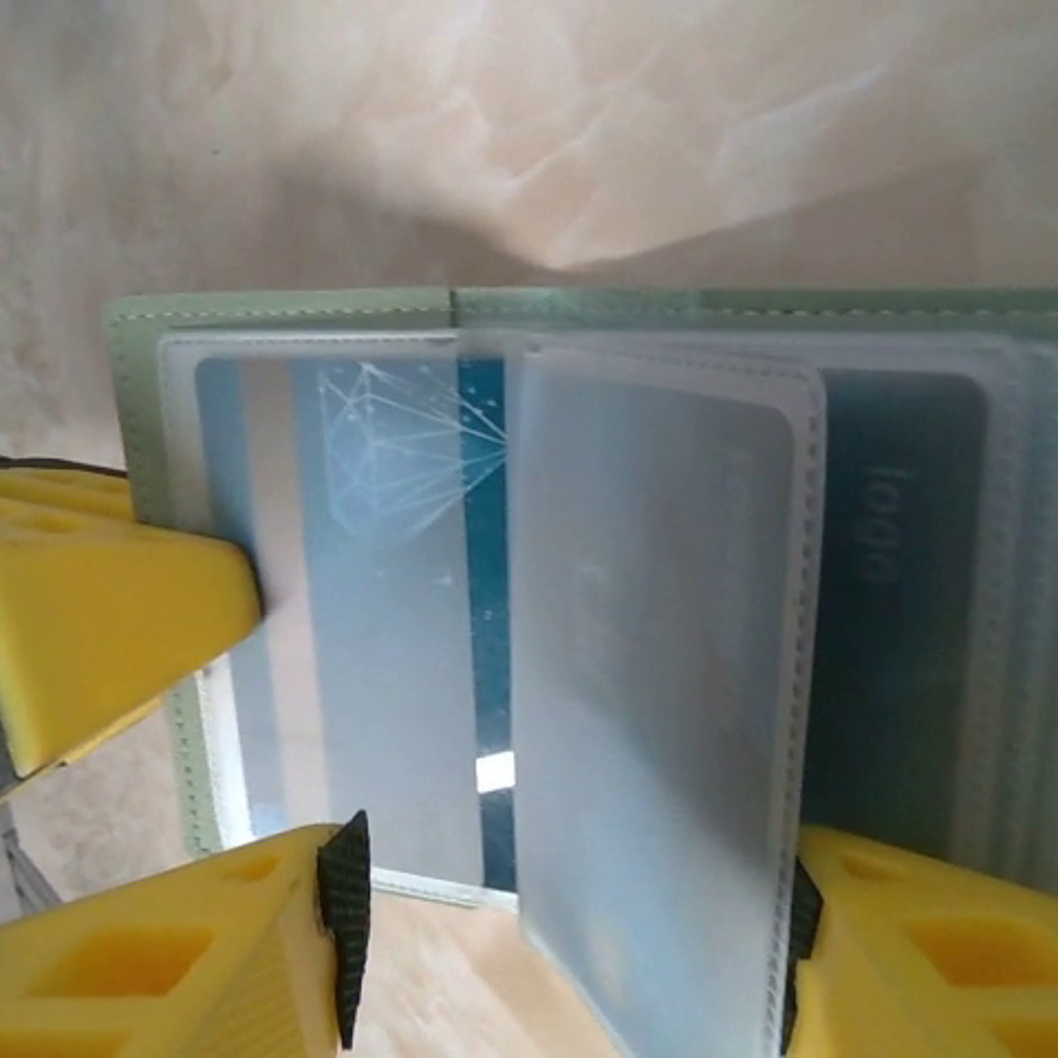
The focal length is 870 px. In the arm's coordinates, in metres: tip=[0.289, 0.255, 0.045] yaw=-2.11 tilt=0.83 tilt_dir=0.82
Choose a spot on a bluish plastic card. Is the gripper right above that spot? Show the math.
Bluish plastic card: at (486, 598)
Going straight down, the gripper lands at: (641, 817)
Error right in the image: about -0.034 m
Error up in the image: about 0.017 m
Image right, in the arm's axes = (cos(yaw), sin(yaw)) = (cos(-2.11), sin(-2.11)) = (-0.513, -0.858)
Image up, in the arm's axes = (-sin(yaw), cos(yaw)) = (0.858, -0.513)
Move = error right * image right + error up * image up = -0.034 * (-0.513, -0.858) + 0.017 * (0.858, -0.513) = (0.032, 0.020) m
Target = tip + move = (0.289, 0.255) + (0.032, 0.020) = (0.321, 0.275) m
Distance to move = sqrt(0.032^2 + 0.020^2) = 0.038 m
Lined up (within 0.02 m)? 0.038 >= 0.02, so no
